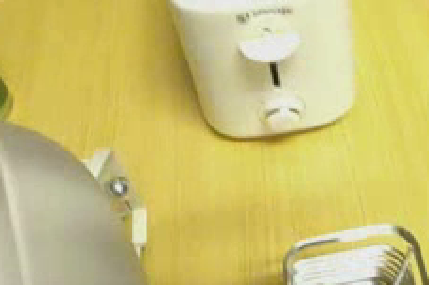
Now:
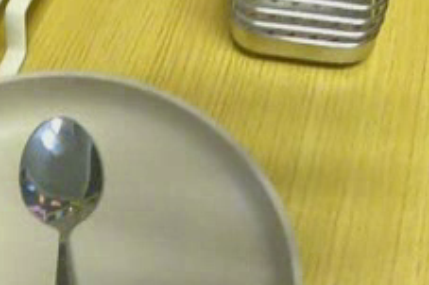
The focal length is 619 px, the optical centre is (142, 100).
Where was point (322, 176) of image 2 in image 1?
out of view
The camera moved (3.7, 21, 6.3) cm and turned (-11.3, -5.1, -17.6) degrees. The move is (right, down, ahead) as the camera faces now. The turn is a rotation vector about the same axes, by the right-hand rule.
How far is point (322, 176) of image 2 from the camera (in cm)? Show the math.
Same point in image 1: out of view, so can't triangulate
Depth ≈ 25.1 cm
